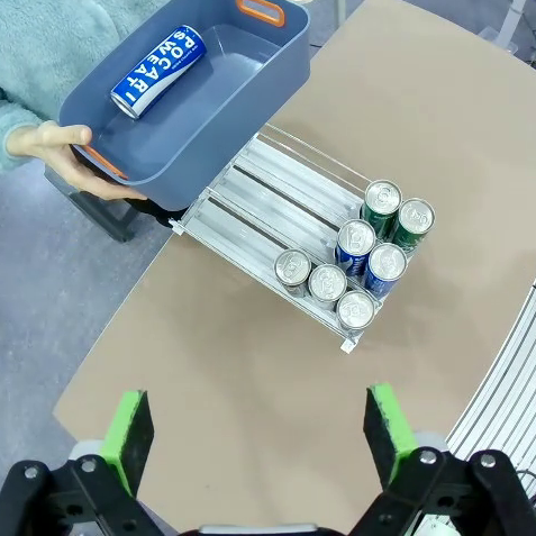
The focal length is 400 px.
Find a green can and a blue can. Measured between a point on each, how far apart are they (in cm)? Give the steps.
Green can: at (383, 196), depth ~ 53.4 cm
Blue can: at (181, 50), depth ~ 45.8 cm
Offset in the image plane ~ 32.5 cm
Depth offset = 53.4 - 45.8 = 7.6 cm
Distance = sqrt(offset in the image plane**2 + depth offset**2) = sqrt(32.5**2 + 7.6**2) = 33.4 cm
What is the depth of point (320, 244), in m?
0.673
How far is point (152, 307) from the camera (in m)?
0.706
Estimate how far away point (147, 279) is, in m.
0.719
